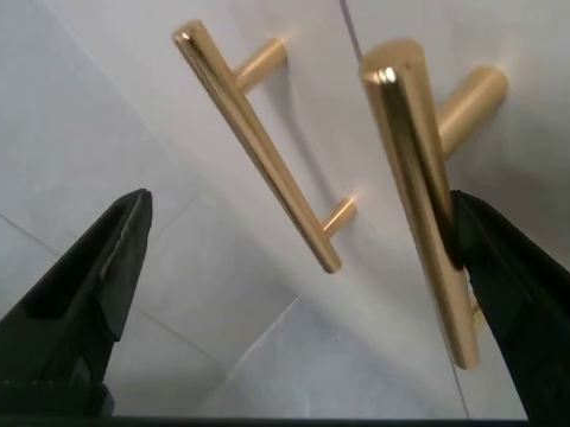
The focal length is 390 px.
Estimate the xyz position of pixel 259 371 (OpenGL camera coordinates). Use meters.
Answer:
(-0.057, -0.350, -0.855)

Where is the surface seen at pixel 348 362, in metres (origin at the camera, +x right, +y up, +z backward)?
(0.124, -0.294, -0.769)

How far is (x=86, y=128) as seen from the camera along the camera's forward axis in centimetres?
49.8

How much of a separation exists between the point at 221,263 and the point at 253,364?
0.293m

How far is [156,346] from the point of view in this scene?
2.367ft

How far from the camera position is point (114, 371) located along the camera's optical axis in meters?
0.699

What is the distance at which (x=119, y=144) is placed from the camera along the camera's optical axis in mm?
528

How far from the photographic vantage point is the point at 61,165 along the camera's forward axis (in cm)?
50.1

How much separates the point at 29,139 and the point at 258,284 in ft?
1.585

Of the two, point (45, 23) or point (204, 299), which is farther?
point (204, 299)

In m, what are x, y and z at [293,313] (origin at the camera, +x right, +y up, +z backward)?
(0.019, -0.227, -0.882)

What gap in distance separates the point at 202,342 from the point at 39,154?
47.2 centimetres

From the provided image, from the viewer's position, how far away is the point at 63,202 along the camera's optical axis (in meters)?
0.522

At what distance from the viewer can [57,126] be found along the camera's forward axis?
47.9 cm

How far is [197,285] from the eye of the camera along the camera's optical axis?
0.710 meters

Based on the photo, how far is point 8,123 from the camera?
45.1cm

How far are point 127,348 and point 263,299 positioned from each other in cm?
28.0

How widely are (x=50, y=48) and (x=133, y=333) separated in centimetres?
47.4

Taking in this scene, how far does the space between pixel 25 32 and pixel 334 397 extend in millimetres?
754

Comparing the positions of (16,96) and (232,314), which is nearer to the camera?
(16,96)
